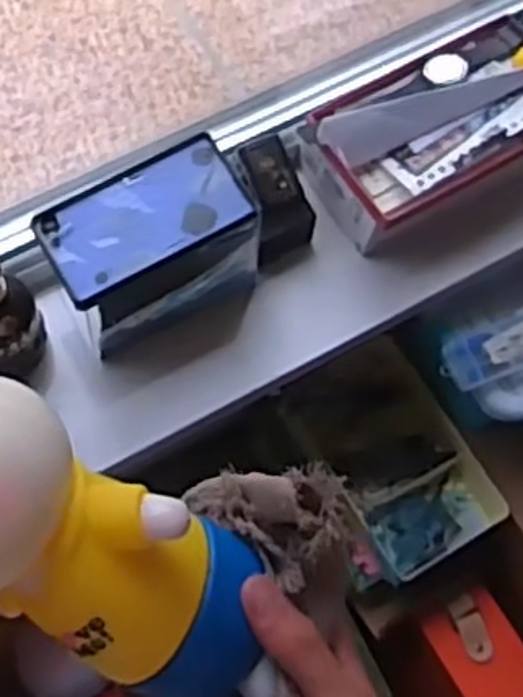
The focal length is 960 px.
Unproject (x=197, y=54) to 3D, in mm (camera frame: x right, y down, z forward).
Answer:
(-53, -245, 796)

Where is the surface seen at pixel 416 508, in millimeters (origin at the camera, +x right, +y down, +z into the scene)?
(140, 146, 879)

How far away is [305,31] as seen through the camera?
81.3 centimetres

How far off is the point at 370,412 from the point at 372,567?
0.475 ft

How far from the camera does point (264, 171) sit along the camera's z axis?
701mm

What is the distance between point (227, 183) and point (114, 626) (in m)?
0.360

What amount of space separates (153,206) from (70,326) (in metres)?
0.154

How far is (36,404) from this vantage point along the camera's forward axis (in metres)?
0.323

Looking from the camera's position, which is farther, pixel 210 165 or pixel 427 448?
pixel 427 448

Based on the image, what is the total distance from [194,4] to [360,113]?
0.230m

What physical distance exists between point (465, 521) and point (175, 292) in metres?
0.379

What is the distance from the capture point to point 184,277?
64.1 cm

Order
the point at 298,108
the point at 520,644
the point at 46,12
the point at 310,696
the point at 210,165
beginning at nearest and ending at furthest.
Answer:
the point at 310,696 → the point at 210,165 → the point at 298,108 → the point at 46,12 → the point at 520,644

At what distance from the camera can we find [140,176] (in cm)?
63.2

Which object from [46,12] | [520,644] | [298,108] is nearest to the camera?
[298,108]

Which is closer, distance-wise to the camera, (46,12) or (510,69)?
(510,69)

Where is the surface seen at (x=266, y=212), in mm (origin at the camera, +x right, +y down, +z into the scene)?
(3, -100, 703)

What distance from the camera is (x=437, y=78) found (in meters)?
0.727

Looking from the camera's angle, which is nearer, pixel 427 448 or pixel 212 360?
pixel 212 360

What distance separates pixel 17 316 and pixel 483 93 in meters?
0.379

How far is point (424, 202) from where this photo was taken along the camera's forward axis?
0.689m

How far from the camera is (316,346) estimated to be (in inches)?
29.78

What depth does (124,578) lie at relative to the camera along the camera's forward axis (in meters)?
0.336
